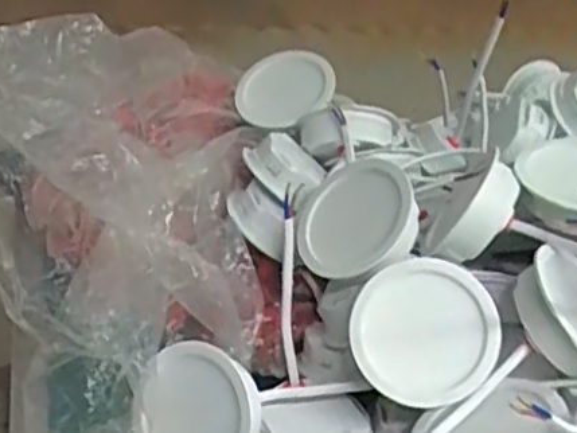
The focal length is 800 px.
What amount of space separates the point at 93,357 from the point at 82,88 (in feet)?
0.467

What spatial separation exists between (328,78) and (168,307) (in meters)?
0.209

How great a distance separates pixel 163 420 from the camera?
15.55 inches

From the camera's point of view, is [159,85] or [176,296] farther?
[159,85]

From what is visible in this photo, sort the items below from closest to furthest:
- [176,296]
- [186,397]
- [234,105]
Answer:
1. [186,397]
2. [176,296]
3. [234,105]

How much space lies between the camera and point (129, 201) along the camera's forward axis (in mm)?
440

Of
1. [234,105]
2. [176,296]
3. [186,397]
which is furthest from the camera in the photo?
[234,105]

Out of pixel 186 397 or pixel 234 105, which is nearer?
pixel 186 397

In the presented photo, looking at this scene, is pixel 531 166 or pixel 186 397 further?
pixel 531 166

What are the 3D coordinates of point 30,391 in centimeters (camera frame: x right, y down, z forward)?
(-13.9, 9.4, 42.7)

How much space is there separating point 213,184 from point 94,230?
0.086 metres

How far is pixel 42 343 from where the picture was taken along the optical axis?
0.427 meters

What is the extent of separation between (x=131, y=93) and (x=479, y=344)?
234 mm

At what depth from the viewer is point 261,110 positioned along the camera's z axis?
0.553 meters

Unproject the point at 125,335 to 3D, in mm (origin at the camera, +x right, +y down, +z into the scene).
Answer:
(-83, 61, 407)

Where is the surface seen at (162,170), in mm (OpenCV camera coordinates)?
(-73, -27, 460)

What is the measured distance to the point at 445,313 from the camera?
15.66 inches

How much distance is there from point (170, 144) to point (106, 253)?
0.072 metres

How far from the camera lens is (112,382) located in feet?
1.372

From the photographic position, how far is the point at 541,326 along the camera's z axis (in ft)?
1.305

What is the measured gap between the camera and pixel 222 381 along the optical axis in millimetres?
395

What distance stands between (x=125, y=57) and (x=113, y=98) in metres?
0.027

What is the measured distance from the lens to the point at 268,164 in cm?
48.8
